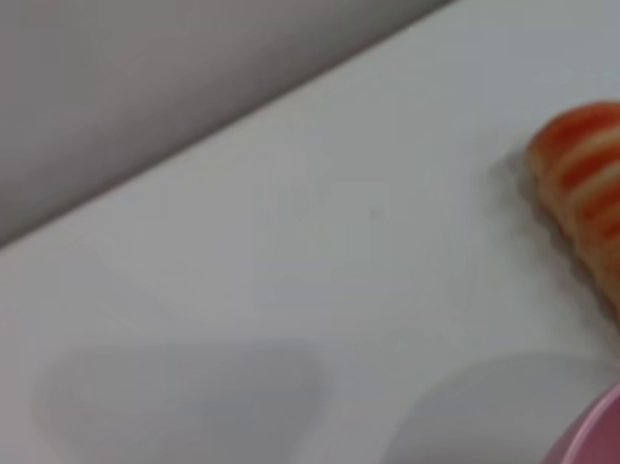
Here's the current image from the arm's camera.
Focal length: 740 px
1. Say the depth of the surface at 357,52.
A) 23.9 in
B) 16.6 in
B) 16.6 in
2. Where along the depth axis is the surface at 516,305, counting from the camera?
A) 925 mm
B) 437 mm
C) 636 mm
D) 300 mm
D) 300 mm
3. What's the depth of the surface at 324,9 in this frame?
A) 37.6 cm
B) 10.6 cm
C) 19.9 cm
A) 37.6 cm
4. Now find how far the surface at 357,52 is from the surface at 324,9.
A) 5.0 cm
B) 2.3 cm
A) 5.0 cm
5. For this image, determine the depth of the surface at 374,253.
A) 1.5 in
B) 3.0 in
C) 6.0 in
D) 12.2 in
D) 12.2 in
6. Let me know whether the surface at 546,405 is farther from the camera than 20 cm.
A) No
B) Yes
B) Yes
